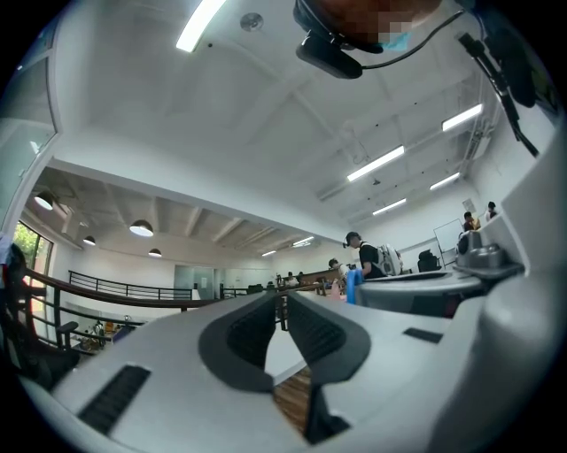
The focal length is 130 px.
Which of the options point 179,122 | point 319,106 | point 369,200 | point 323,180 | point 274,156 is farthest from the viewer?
point 369,200

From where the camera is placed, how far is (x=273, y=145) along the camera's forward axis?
102.37 inches

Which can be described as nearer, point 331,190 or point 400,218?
point 331,190

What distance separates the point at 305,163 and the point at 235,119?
6.084 feet

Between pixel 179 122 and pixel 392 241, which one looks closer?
pixel 179 122

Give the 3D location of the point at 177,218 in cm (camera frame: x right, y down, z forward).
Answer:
(-413.2, -29.7, 446.9)

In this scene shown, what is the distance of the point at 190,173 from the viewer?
149.8 cm

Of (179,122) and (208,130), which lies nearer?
(179,122)

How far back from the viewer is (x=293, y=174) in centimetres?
339.4

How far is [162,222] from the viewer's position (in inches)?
172.65

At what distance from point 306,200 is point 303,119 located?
1909mm

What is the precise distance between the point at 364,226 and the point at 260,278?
608.5cm

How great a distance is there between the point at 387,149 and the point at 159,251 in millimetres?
8163

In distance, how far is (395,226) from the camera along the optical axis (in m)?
4.676

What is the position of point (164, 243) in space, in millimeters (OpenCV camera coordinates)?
(-5508, 808, 5003)

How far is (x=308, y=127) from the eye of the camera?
2286 mm

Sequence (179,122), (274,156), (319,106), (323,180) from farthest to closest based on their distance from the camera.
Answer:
(323,180), (274,156), (319,106), (179,122)

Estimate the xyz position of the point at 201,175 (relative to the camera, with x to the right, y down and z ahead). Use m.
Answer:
(-1.114, -0.702, 1.608)

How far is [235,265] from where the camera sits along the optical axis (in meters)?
7.111

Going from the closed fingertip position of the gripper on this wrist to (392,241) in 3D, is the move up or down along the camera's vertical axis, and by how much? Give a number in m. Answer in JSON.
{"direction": "down", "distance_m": 0.600}

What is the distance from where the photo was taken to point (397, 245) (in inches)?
177.41

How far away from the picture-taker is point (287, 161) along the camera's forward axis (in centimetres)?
300.9

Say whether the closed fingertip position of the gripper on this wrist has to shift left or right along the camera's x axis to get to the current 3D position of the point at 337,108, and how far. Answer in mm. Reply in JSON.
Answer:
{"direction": "right", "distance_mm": 1000}

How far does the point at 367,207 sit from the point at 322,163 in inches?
123.00

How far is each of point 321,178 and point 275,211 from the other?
6.595 feet

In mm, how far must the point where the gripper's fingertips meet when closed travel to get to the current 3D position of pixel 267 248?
7371

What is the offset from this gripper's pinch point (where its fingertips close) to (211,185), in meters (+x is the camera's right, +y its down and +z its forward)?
(-0.991, -0.623, 1.563)
